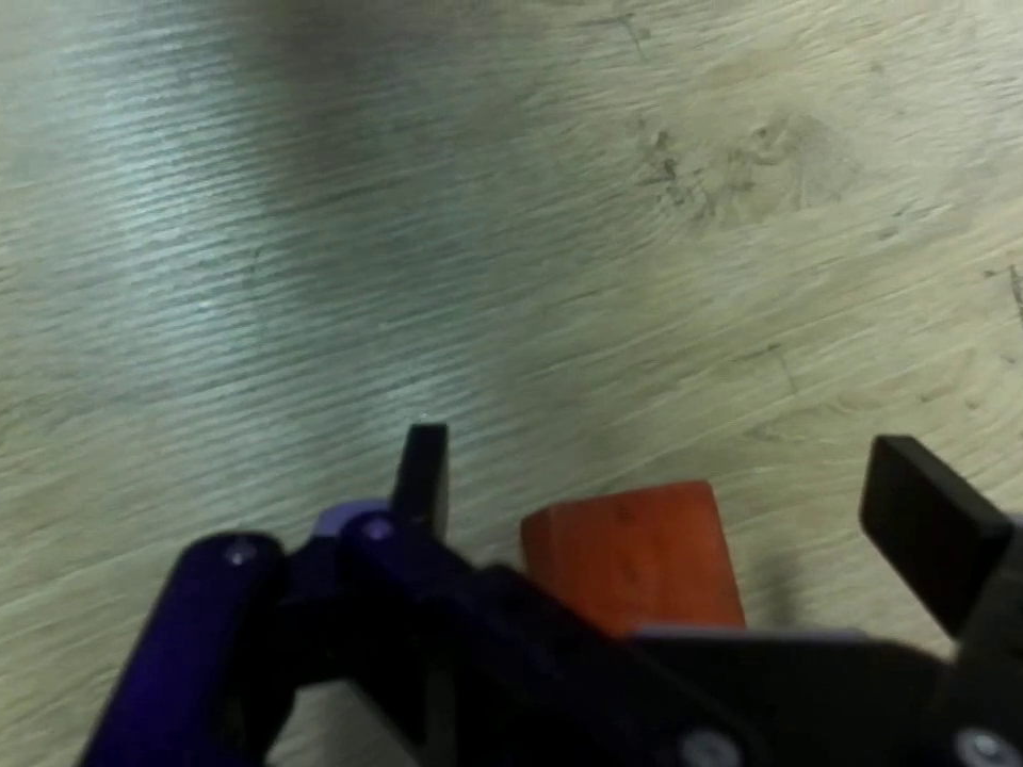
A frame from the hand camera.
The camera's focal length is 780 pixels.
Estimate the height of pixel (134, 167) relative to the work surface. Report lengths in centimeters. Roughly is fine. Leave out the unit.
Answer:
0
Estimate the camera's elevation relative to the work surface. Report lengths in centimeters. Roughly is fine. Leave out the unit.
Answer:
21
